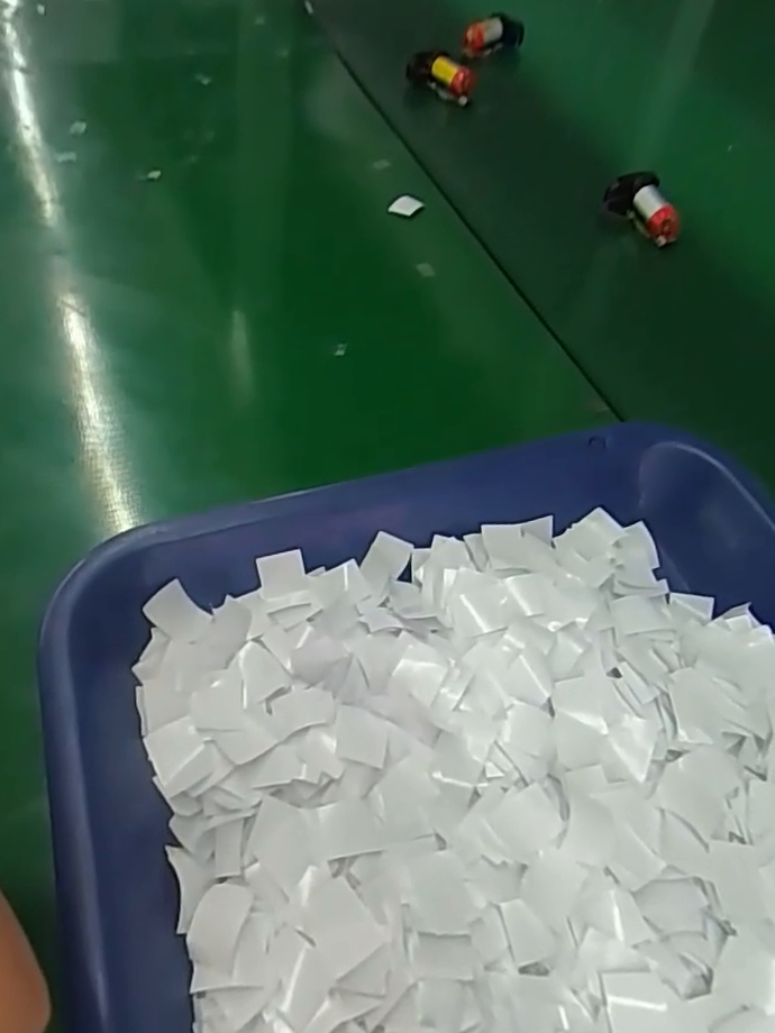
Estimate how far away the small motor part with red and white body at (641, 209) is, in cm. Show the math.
Endpoints: (608, 186), (678, 236)
Real size ≈ 5.0 cm
Size in the image = √((678 − 608)² + (236 − 186)²) = 86 px
Focal length ≈ 720 px
Depth = focal length × real size / size in the image = 720 × 5.0 / 86 = 41.9 cm
